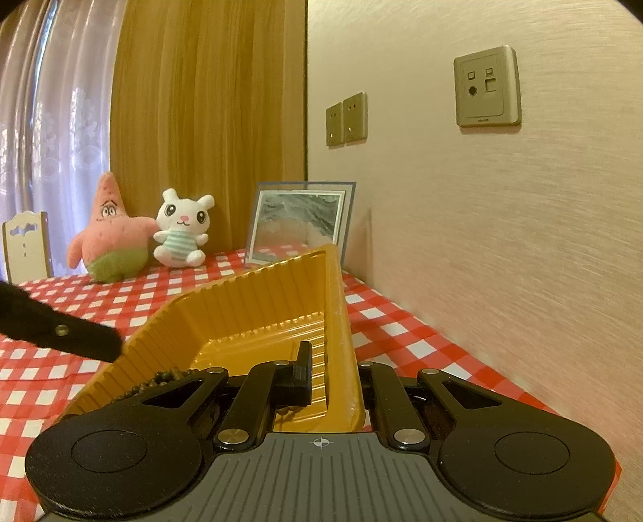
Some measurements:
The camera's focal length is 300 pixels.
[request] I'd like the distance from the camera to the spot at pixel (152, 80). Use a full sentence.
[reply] Along the camera's viewing axis, the spot at pixel (152, 80) is 534mm out.
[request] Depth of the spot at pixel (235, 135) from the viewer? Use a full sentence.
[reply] The range from the camera to the spot at pixel (235, 135) is 665mm.
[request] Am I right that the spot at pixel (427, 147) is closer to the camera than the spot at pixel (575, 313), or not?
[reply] no
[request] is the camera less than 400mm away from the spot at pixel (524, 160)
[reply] yes
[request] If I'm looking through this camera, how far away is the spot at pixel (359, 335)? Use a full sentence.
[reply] The range from the camera to the spot at pixel (359, 335) is 366mm.
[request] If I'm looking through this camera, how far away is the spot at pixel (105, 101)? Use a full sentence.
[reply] The camera sees the spot at pixel (105, 101) at a depth of 1085mm.
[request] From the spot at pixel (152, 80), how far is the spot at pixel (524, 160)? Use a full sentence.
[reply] The 3D distance between the spot at pixel (152, 80) and the spot at pixel (524, 160) comes to 779mm.
